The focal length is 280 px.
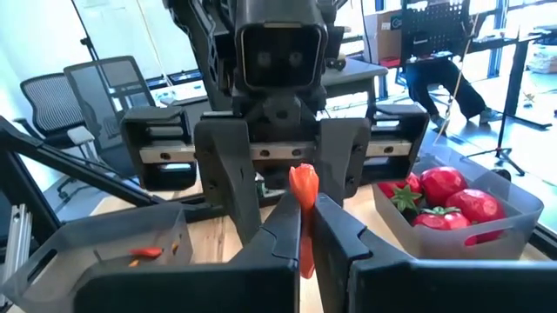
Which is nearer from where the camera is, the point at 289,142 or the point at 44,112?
the point at 289,142

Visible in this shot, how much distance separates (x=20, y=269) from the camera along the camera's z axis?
35.4cm

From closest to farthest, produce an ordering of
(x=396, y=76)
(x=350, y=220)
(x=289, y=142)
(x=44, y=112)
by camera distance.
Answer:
(x=350, y=220) < (x=289, y=142) < (x=44, y=112) < (x=396, y=76)

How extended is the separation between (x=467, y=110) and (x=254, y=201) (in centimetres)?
318.4

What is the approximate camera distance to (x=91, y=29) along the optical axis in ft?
8.577

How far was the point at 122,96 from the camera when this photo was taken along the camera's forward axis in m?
2.150

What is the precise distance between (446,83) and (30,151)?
2.891 m

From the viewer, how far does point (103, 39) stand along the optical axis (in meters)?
2.661

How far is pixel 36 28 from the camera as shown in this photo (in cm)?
247.9

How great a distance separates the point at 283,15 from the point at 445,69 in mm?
2782

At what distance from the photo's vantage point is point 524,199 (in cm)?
32.5

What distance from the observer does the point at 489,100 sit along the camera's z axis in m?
2.922

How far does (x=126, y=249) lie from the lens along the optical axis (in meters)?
0.476

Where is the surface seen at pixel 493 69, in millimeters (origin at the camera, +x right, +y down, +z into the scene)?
(2674, -1130, 3587)

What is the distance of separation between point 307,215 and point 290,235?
0.070ft

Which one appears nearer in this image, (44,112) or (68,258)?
(68,258)

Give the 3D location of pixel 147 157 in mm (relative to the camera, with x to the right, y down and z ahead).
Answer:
(-84, 0, 172)

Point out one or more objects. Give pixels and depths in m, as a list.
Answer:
- slim red pepper (303, 187): 0.097 m
